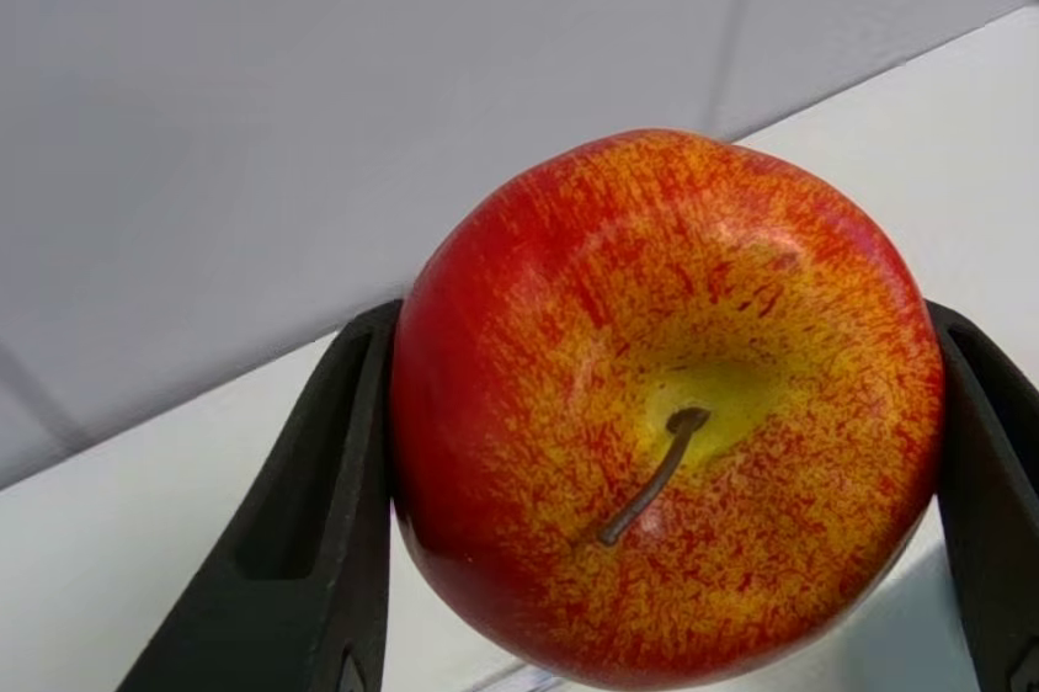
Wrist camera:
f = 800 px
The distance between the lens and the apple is four inches.
